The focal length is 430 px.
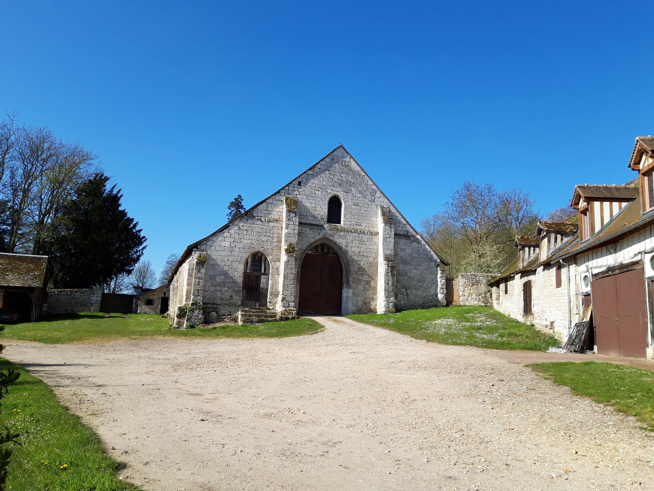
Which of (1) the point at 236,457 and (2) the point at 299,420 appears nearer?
(1) the point at 236,457

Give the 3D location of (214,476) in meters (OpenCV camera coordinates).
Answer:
(-0.99, 2.04, 3.82)

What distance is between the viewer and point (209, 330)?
1670cm

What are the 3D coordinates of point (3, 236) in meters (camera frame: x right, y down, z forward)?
(-22.65, -0.63, 30.17)

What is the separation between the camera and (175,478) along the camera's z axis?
373cm

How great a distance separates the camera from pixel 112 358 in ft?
35.3

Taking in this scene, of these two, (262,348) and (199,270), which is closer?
(262,348)

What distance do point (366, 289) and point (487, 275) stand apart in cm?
656

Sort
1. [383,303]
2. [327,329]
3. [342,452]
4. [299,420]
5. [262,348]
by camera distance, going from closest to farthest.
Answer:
[342,452] < [299,420] < [262,348] < [327,329] < [383,303]

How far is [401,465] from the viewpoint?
4.20m

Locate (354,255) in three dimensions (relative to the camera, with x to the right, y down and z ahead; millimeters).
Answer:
(1347, 484, 21156)

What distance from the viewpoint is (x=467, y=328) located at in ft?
51.3

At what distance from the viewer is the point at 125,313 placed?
3447 centimetres

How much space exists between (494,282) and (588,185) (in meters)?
9.86

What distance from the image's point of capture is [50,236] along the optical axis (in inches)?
1220

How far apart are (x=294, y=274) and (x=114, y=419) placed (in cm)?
1391

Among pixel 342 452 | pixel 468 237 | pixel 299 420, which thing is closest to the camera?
pixel 342 452

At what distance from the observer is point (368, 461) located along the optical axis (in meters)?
4.30

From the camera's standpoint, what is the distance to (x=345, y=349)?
11.9 m

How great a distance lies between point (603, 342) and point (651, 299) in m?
2.21

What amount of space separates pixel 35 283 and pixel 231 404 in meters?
21.0

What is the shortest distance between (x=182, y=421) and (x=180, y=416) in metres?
0.21

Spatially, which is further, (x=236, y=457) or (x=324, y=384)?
(x=324, y=384)
